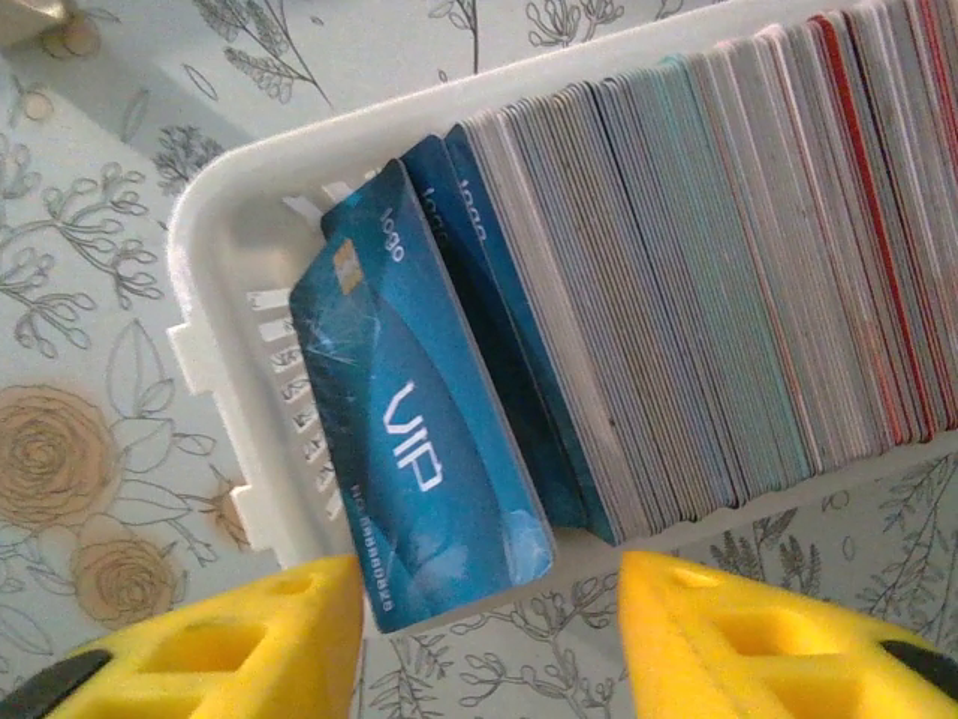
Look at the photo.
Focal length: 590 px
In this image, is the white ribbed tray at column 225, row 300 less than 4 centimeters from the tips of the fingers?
No.
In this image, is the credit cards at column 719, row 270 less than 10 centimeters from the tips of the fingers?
Yes.
